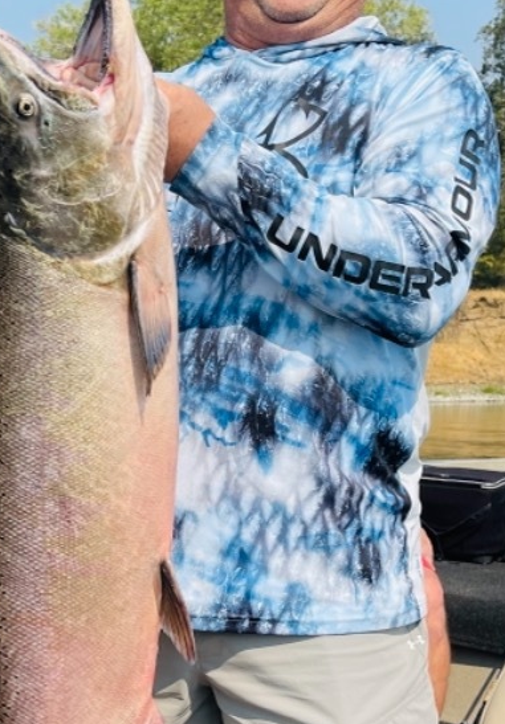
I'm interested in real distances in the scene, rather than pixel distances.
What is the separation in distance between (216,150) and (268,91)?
46cm

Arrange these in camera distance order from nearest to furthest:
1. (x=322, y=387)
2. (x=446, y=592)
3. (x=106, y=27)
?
(x=106, y=27) < (x=322, y=387) < (x=446, y=592)

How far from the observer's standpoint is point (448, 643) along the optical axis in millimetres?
4266

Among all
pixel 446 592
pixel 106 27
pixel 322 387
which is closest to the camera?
pixel 106 27

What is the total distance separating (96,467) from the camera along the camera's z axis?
63.9 inches

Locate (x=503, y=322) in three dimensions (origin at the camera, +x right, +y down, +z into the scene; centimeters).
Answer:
(941, -145, 4355)

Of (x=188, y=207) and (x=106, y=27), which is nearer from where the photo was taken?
(x=106, y=27)

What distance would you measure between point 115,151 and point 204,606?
2.65ft

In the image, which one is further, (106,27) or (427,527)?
(427,527)

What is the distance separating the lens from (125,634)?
168cm

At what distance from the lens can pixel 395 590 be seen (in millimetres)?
2010

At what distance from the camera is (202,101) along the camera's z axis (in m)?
1.79

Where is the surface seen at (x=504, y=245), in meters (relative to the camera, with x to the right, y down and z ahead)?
(10.18, -4.65, 47.21)

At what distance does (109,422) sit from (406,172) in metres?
0.68

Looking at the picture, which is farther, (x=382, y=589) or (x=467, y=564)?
(x=467, y=564)

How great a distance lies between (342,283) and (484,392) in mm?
38112

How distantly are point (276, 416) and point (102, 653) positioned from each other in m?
0.54

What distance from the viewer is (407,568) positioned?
2053 mm

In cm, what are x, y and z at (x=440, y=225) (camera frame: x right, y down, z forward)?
(30, -21, 184)

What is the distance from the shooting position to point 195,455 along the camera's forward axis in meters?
2.03

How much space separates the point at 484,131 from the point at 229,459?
718 mm

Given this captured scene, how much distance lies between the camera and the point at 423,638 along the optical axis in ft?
6.92

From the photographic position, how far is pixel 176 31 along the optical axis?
132 ft
